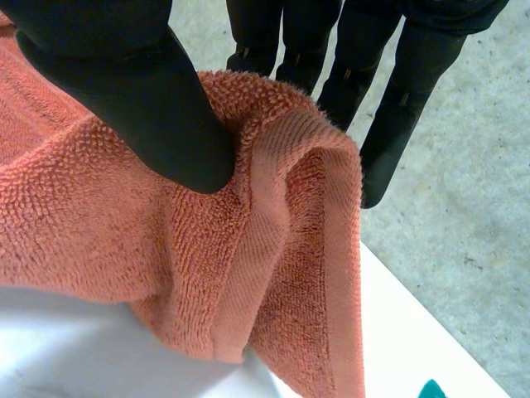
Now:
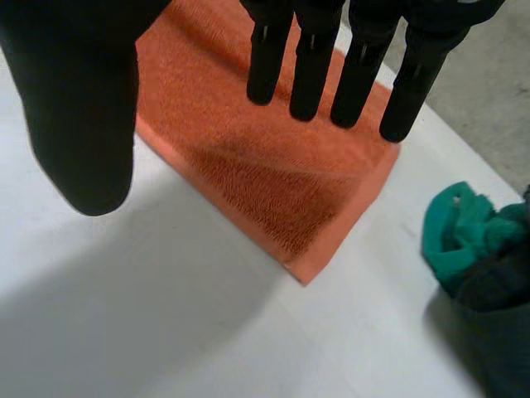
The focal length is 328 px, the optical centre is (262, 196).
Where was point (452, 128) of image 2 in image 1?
[406, 287]
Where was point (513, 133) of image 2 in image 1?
[465, 299]
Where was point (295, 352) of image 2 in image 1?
out of view
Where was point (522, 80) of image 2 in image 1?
[467, 250]
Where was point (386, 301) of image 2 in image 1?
out of view
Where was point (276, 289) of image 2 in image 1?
out of view
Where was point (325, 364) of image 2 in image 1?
out of view
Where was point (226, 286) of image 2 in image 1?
out of view
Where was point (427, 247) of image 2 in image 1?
out of view
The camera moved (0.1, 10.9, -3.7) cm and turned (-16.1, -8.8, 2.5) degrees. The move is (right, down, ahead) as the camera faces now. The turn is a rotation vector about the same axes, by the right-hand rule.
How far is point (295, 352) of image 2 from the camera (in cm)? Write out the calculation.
Match in image 1: out of view, so can't triangulate
Depth by eye ≈ 16.7 cm
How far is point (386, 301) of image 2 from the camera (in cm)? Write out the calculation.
Match in image 1: out of view, so can't triangulate
Depth by eye ≈ 21.5 cm
